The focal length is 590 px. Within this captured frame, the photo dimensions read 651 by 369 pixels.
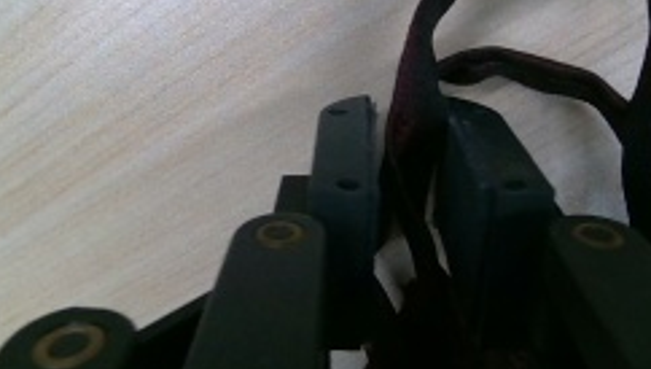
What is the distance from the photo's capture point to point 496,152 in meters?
0.08

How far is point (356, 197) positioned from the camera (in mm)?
77

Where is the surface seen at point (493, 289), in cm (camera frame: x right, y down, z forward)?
(2.3, 1.4, 7.9)

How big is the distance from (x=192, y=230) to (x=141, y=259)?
1.3 cm

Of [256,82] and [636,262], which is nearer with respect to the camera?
[636,262]

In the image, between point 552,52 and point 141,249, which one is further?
point 141,249

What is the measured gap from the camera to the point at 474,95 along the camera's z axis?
10.0 centimetres

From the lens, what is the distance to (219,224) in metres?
0.12

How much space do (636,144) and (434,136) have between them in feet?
0.11

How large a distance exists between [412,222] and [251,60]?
4.5 cm

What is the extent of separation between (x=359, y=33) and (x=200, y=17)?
0.103 ft

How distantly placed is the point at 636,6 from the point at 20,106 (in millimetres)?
124

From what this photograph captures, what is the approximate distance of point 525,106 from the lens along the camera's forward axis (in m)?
0.11

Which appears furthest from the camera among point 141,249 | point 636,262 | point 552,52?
point 141,249

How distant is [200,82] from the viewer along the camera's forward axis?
0.12 m

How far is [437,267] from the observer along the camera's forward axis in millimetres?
99

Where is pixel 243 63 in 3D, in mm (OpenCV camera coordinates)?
(-16, -24, 115)

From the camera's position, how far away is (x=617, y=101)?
0.321 feet

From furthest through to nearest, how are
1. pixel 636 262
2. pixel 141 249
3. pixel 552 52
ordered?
pixel 141 249 → pixel 552 52 → pixel 636 262

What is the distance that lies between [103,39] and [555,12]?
8.9cm

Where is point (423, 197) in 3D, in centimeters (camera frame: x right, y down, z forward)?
(1.7, 0.2, 10.0)

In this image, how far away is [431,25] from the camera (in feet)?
0.30

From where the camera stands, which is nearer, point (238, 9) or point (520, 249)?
point (520, 249)
